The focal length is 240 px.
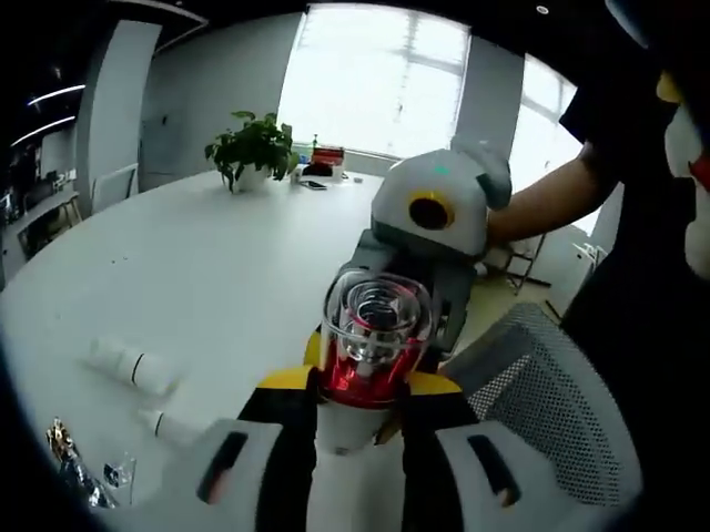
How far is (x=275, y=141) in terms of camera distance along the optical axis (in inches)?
29.88

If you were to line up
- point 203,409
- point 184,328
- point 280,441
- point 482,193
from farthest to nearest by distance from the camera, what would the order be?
point 184,328 > point 203,409 > point 482,193 > point 280,441

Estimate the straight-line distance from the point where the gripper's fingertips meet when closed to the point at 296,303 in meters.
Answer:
0.238

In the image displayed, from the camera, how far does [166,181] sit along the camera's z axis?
7.357ft

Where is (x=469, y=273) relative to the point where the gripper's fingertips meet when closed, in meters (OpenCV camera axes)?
(0.080, -0.045, 0.029)

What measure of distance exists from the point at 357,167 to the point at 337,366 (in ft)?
7.742

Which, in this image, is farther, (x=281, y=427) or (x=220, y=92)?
(x=220, y=92)

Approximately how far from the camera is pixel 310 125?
2.069m

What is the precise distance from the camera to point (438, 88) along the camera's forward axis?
176.5cm

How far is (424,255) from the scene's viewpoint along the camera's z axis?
0.163 meters

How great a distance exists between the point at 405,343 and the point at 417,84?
2.555 m

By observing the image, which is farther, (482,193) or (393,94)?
(393,94)

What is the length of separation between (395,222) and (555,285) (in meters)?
3.230

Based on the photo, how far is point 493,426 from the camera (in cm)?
5.3

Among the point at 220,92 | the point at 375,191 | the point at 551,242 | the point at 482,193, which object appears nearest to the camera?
the point at 482,193

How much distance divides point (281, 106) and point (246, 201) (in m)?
1.947

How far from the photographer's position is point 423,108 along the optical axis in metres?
1.897

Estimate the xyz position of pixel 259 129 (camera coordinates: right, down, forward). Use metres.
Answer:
(-0.385, -0.518, 0.724)

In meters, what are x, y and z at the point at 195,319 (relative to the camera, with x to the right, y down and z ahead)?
(-0.229, 0.076, 0.262)

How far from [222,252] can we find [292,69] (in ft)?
8.073

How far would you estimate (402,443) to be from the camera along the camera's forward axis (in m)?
0.181

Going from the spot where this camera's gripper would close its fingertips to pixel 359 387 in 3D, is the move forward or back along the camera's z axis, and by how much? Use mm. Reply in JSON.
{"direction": "back", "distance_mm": 36}

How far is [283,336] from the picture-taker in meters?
0.282

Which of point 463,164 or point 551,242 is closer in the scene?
point 463,164

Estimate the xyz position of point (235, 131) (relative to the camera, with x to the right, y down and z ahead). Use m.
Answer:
(-1.374, -1.478, 2.016)

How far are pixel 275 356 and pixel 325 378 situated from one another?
189 millimetres

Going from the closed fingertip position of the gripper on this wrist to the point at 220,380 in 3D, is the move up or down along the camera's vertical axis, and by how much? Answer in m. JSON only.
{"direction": "down", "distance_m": 0.077}
